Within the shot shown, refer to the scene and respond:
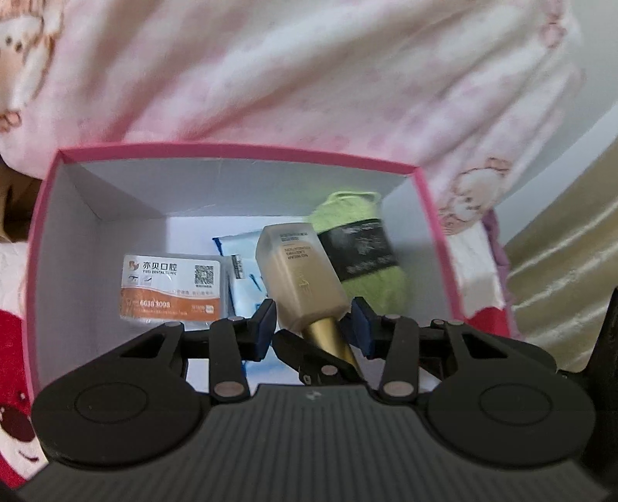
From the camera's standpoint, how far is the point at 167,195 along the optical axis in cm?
21.0

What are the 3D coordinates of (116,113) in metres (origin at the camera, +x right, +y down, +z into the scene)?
(-0.136, -0.088, 0.153)

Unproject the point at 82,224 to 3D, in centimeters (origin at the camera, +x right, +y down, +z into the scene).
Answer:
(-18.6, -1.3, 17.9)

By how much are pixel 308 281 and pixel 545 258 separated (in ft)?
2.118

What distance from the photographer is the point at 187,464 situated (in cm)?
3.5

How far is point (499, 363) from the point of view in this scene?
0.199 feet

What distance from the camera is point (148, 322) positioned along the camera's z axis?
18.5 centimetres

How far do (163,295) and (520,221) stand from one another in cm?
95.4

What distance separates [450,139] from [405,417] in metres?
0.259

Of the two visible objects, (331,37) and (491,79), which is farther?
(491,79)

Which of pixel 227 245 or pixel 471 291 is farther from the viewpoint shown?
pixel 471 291

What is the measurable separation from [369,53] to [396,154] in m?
0.101

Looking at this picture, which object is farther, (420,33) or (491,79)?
(491,79)

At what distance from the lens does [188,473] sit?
3.4cm

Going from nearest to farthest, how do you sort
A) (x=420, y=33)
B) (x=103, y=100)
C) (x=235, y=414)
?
(x=235, y=414)
(x=103, y=100)
(x=420, y=33)

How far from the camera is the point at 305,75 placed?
0.596 ft

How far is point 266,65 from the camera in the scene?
6.61 inches

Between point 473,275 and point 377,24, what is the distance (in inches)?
13.49

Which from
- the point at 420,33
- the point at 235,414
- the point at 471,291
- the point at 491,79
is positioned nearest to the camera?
the point at 235,414

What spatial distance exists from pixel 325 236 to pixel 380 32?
0.538 ft

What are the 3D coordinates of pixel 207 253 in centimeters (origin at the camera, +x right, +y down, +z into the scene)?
(-9.4, 1.1, 24.5)

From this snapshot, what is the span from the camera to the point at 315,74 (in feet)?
0.602

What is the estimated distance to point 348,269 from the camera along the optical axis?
0.222m
